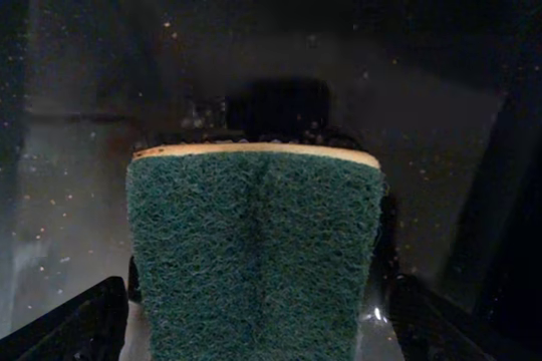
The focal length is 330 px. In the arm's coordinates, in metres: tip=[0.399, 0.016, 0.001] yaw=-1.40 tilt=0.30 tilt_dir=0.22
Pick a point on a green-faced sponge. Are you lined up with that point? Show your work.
Green-faced sponge: at (255, 252)
Where the gripper would land: (256, 296)
Gap right in the image ≈ 0.000 m
Gap up in the image ≈ 0.018 m
Image right, in the arm's axes = (cos(yaw), sin(yaw)) = (cos(-1.40), sin(-1.40)) = (0.170, -0.985)
Image up, in the arm's axes = (-sin(yaw), cos(yaw)) = (0.985, 0.170)
Move = gap right × image right + gap up × image up = 0.000 × (0.170, -0.985) + 0.018 × (0.985, 0.170) = (0.018, 0.003) m
Goal = tip + move = (0.399, 0.016) + (0.018, 0.003) = (0.417, 0.019) m
Distance to move = √(0.018² + 0.003²) = 0.018 m
Lined up (within 0.02 m)? 0.018 < 0.02, so yes
